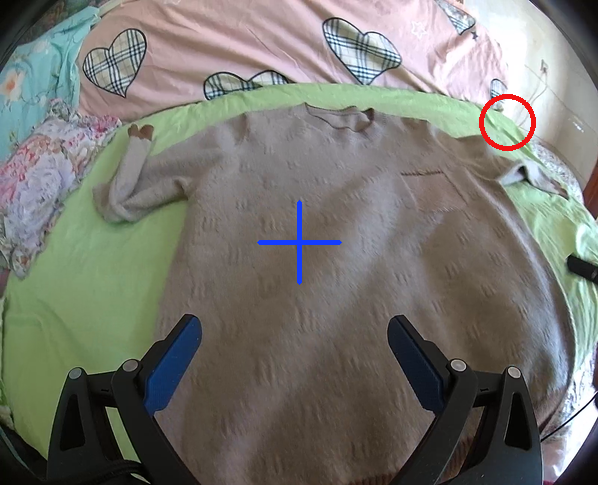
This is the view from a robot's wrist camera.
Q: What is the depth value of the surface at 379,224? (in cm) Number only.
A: 22.9
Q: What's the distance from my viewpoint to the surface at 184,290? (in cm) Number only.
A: 19.0
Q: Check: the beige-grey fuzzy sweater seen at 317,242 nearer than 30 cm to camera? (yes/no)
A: Yes.
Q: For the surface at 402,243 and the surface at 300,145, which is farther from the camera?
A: surface at 300,145
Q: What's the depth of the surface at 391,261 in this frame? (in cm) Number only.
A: 20.2
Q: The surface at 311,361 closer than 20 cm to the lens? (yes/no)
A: Yes.
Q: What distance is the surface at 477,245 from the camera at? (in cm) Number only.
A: 20.4
